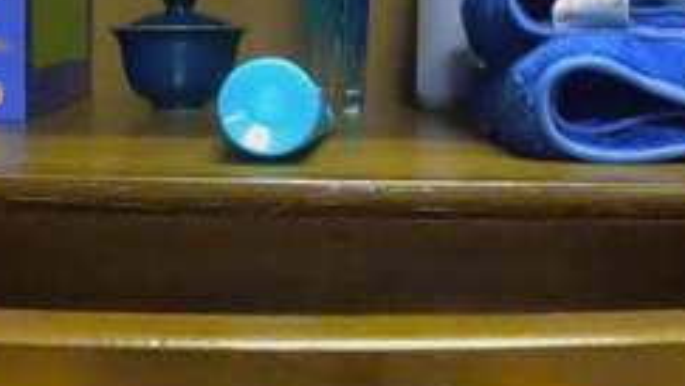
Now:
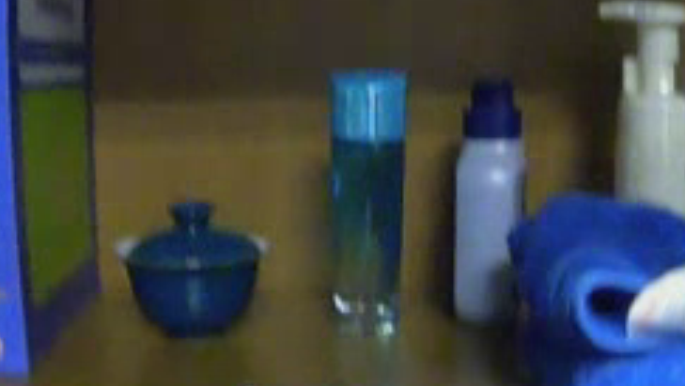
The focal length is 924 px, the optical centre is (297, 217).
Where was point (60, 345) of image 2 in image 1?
[55, 115]
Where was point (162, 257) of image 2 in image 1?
[150, 26]
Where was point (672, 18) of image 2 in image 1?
out of view
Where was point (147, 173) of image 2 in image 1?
out of view
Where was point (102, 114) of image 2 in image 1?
out of view
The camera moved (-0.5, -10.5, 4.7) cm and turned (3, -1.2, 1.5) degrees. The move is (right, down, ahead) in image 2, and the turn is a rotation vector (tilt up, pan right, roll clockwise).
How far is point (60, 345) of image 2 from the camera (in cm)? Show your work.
Match in image 1: (55, 115)
Lens distortion: too large to triangulate
Estimated depth ~ 43.3 cm
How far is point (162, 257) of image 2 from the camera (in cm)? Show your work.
Match in image 1: (150, 26)
Lens distortion: too large to triangulate
Estimated depth ~ 43.1 cm
